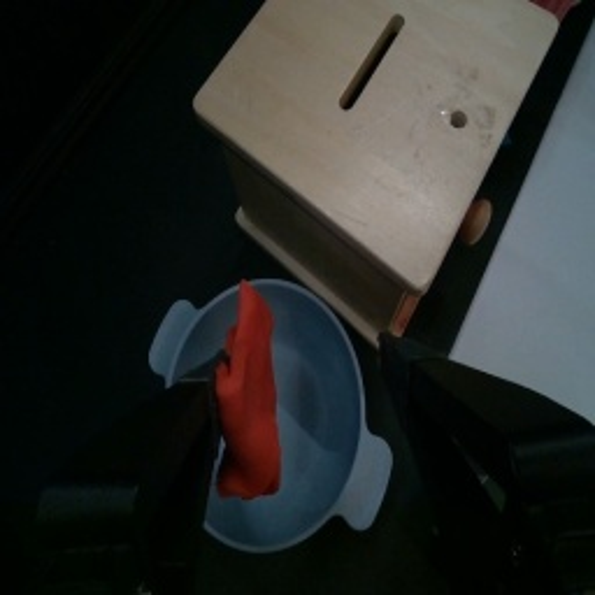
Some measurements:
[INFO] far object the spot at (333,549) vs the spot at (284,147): the spot at (333,549)
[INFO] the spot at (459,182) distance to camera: 197 millimeters
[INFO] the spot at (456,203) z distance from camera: 194 millimeters
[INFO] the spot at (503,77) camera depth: 210 millimeters
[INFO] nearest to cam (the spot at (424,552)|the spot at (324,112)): the spot at (324,112)
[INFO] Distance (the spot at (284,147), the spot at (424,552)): 230 millimeters
